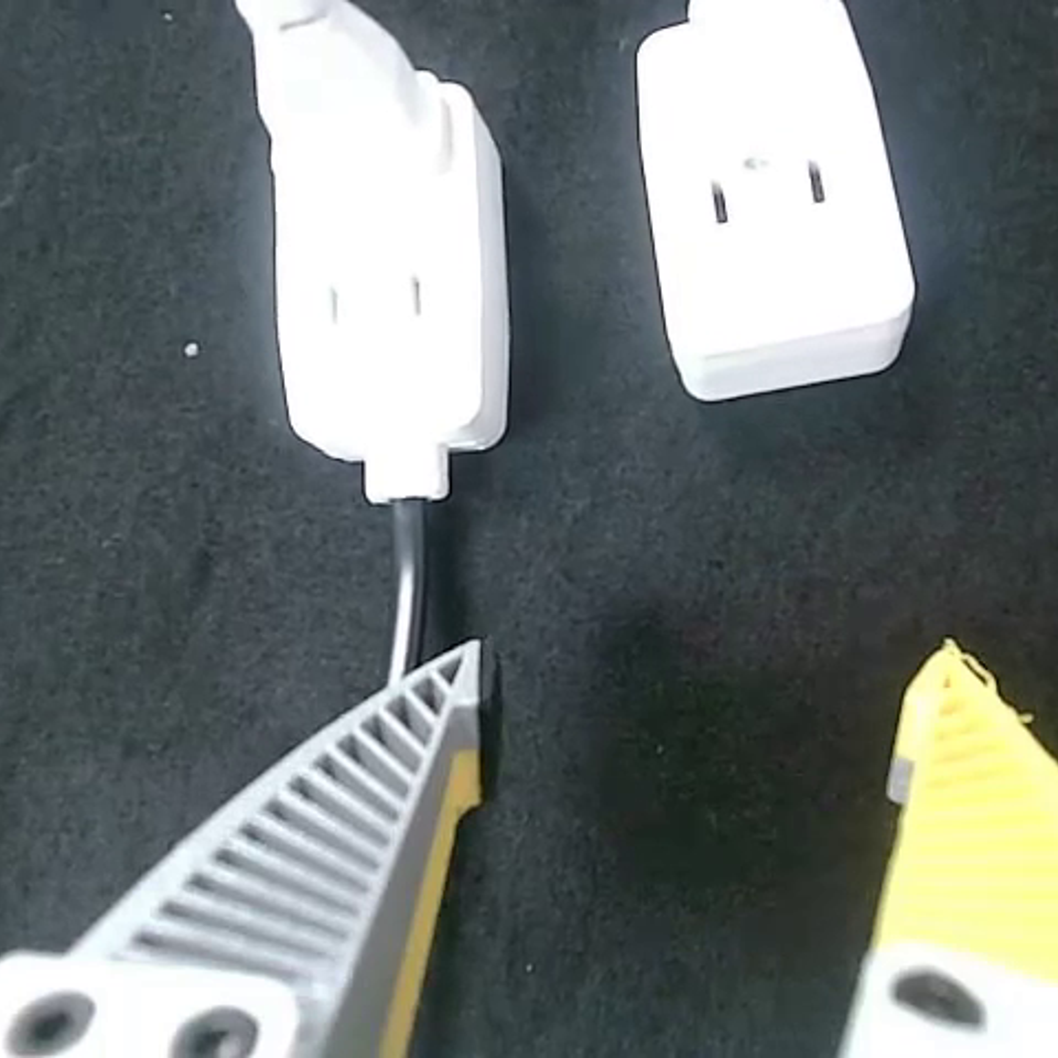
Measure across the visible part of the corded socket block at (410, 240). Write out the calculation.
Physical size: about 3.2 cm
Edges: (273, 257), (503, 230)
Size in the image = sqrt((503 - 273)^2 + (257 - 230)^2) = 232 px
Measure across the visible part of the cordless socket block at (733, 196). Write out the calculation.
Physical size: about 2.9 cm
Edges: (649, 209), (889, 173)
Size in the image = sqrt((889 - 649)^2 + (209 - 173)^2) = 243 px
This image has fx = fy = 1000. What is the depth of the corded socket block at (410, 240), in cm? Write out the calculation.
Depth = focal length * physical size / size in the image = 1000 * 3.2 / 232 = 13.8 cm
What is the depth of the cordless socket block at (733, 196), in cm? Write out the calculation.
Depth = focal length * physical size / size in the image = 1000 * 2.9 / 243 = 11.9 cm
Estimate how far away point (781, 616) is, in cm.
13.8
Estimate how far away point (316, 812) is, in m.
0.095
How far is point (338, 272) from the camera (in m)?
0.135
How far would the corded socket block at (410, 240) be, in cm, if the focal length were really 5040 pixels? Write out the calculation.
Depth = focal length * physical size / size in the image = 5040 * 3.2 / 232 = 69.5 cm
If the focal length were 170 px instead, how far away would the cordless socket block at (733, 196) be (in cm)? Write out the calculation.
Depth = focal length * physical size / size in the image = 170 * 2.9 / 243 = 2.0 cm
